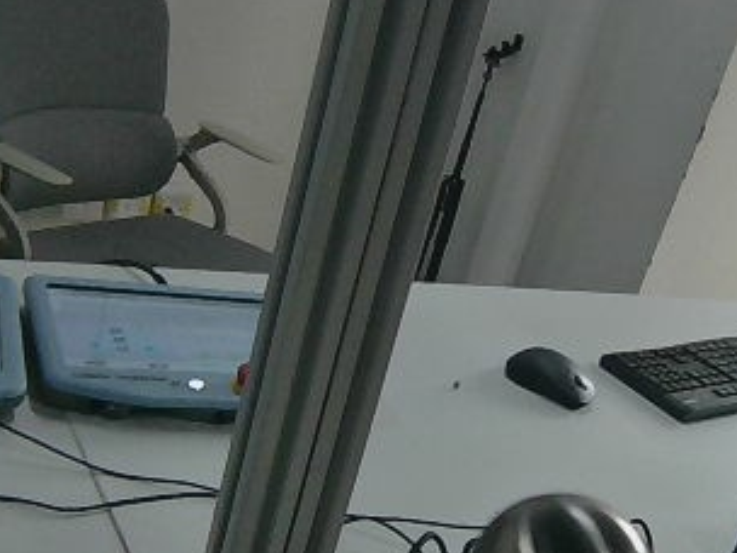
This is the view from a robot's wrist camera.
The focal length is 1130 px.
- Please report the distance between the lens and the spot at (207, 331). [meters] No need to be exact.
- Roughly 1.22 m.
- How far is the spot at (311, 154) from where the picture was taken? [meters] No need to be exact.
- Roughly 0.53 m.
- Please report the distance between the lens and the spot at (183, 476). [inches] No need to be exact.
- Roughly 39 in.
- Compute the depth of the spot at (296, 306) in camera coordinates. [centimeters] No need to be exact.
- Roughly 56 cm.
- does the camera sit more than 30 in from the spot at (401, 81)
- No.
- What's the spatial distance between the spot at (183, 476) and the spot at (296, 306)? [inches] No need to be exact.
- Roughly 19 in.
